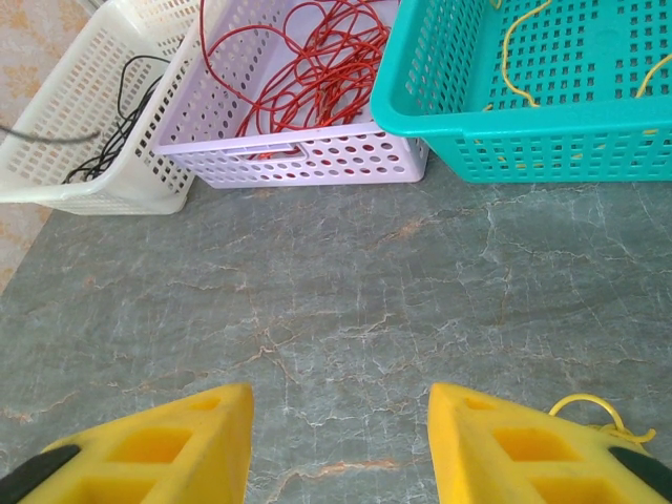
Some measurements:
the teal basket at 582,57 horizontal side vs hand:
Right.
the teal basket at 582,57 ahead of fingertips along the approach axis:
0.29 metres.
up-down alignment to the teal basket at 582,57, tool frame:
0.07 metres up.
